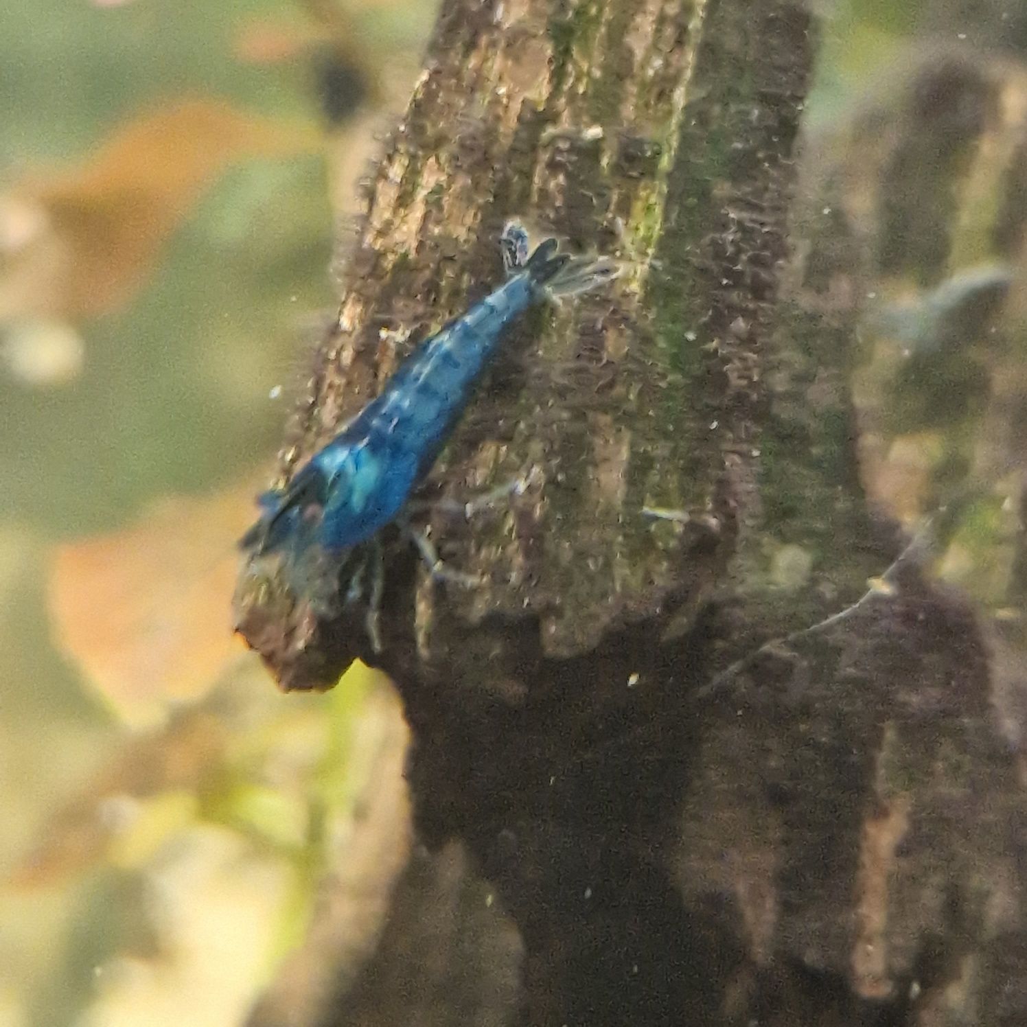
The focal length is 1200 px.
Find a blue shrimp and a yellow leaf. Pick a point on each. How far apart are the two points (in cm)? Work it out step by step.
Blue shrimp: pixel (407, 425), depth ≈ 6.0 cm
Yellow leaf: pixel (152, 603), depth ≈ 7.5 cm
Difference across the image ≈ 2.0 cm
Depth difference = 7.5 - 6.0 = 1.5 cm
Distance = √(difference across the image² + depth difference²) = √(2.0² + 1.5²) = 2.5 cm
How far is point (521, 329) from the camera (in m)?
0.06
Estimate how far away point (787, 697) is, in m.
0.07
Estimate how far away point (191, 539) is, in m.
0.07
